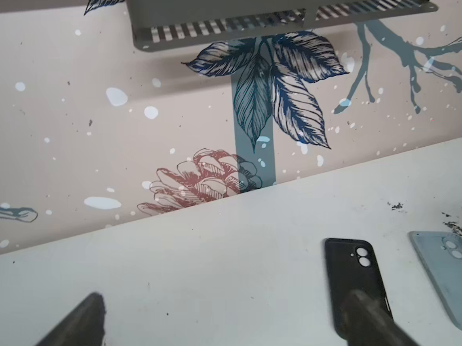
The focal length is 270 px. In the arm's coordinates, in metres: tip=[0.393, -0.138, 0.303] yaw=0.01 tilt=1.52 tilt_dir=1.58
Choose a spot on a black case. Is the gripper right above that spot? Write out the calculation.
Black case: at (352, 269)
Spot straight below the gripper: below the picture
Offset right in the picture ≈ 0.184 m
Offset up in the picture ≈ 0.215 m
Picture right, in the arm's axes = (cos(yaw), sin(yaw)) = (cos(0.01), sin(0.01)) = (1.000, 0.010)
Picture up, in the arm's axes = (-sin(yaw), cos(yaw)) = (-0.010, 1.000)
Move = offset right × picture right + offset up × picture up = 0.184 × (1.000, 0.010) + 0.215 × (-0.010, 1.000) = (0.182, 0.217) m
Goal = tip + move = (0.393, -0.138) + (0.182, 0.217) = (0.575, 0.079) m
Length of the move = √(0.182² + 0.217²) = 0.283 m
Lined up (within 0.02 m)? 0.283 ≥ 0.02, so no
